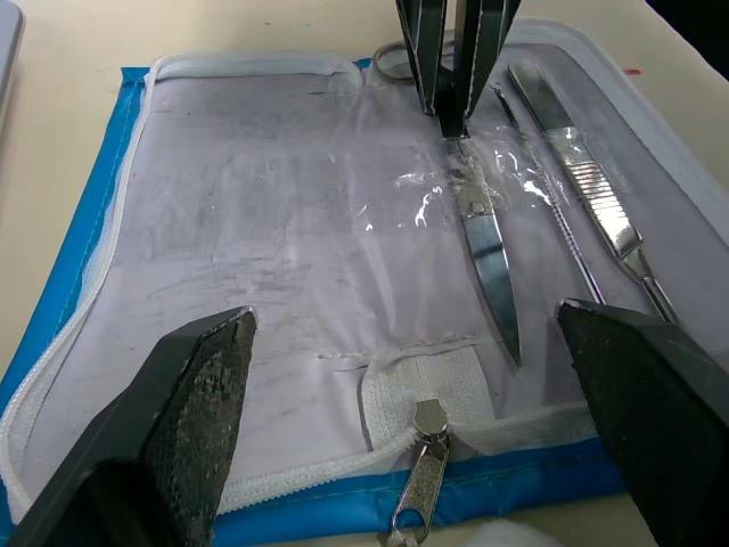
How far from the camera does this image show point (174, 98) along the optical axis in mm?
168

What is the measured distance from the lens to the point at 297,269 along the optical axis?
0.118 meters

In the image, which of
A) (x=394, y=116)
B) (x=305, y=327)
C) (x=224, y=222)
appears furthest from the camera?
(x=394, y=116)

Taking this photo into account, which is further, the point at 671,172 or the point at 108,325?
the point at 671,172

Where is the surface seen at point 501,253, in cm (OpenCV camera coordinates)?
(3.5, -0.5, 11.5)

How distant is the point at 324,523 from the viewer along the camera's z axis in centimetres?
8.3

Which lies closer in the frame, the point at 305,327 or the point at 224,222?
the point at 305,327

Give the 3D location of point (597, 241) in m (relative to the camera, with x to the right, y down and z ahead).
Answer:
(0.059, -0.008, 0.114)

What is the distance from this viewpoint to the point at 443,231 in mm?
120

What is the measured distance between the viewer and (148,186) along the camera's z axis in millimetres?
140

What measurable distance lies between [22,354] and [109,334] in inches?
0.75

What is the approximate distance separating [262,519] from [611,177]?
0.406 feet

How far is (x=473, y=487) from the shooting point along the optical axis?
8.6 centimetres

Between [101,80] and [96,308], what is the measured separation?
130 mm

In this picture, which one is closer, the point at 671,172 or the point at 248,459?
the point at 248,459

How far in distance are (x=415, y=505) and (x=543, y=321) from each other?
0.050 m

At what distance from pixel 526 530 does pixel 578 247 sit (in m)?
0.067

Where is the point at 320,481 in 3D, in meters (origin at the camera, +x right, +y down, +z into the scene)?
(-0.009, 0.041, 0.088)

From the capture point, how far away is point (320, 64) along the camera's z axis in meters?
0.175

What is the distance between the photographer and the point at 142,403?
0.060 metres

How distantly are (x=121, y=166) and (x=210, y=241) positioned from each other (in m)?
0.050

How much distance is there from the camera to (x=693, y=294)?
0.103 metres

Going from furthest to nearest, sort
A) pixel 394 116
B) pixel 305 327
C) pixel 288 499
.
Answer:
pixel 394 116 → pixel 305 327 → pixel 288 499
